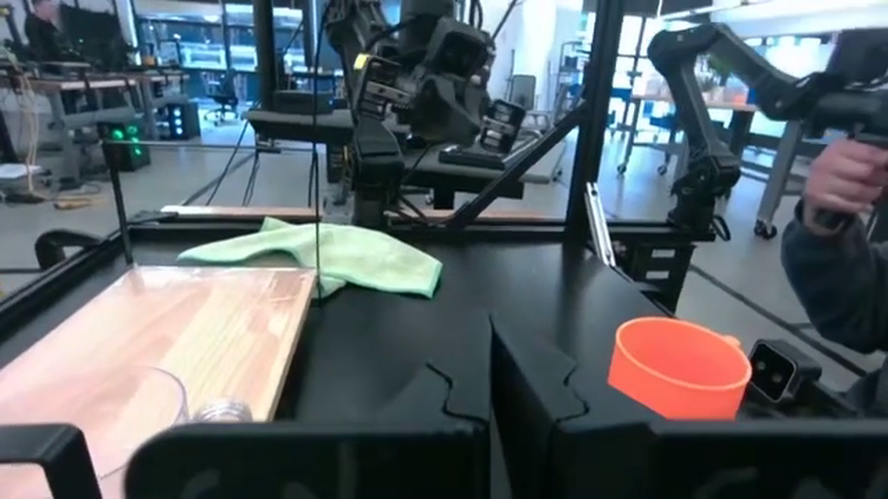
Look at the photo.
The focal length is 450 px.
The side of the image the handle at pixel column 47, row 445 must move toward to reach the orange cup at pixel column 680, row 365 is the right.
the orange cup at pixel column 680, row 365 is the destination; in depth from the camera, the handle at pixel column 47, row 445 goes farther
